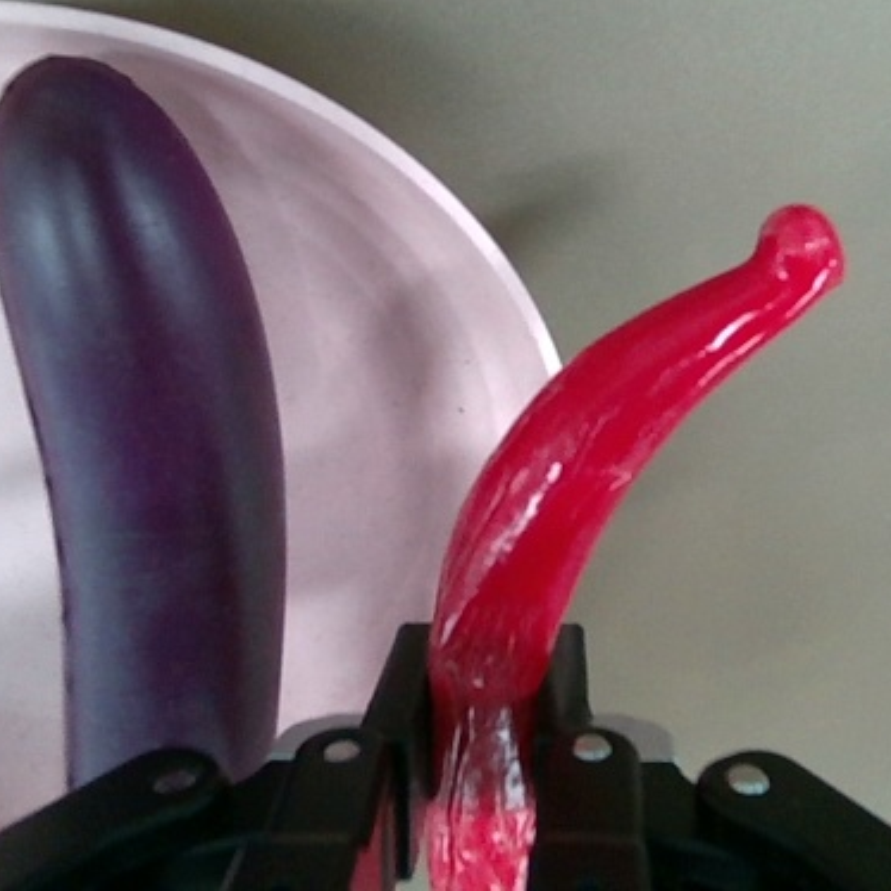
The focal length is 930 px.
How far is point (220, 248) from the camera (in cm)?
14.3
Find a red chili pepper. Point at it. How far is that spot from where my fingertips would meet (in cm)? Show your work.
Where the fingertips would meet: pixel (487, 678), depth ≈ 16.4 cm
Red chili pepper: pixel (587, 439), depth ≈ 12.9 cm
Ahead = object depth − fingertip depth = 12.9 − 16.4 = -3.5 cm
Right of the fingertips ≈ 1.6 cm
Down from the fingertips ≈ -4.7 cm
Straight-line distance = √(ahead² + right² + down²) = √((-3.5)² + 1.6² + (-4.7)²) = 6.1 cm
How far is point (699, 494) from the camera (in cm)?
24.0
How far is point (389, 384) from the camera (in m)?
0.19
